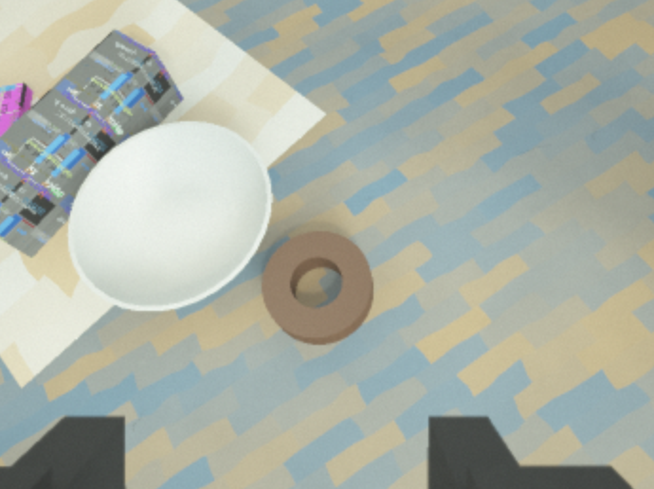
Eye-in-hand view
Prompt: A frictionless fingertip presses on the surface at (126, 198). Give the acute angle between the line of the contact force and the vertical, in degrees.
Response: approx. 36°

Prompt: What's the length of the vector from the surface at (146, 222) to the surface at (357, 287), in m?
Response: approx. 0.158 metres

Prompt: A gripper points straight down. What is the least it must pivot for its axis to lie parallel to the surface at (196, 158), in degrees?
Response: approx. 51°

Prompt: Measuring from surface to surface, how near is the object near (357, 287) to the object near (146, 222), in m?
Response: approx. 0.011 metres

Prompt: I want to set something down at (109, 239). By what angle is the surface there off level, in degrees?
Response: approx. 39°

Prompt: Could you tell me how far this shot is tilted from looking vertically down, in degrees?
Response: approx. 24°

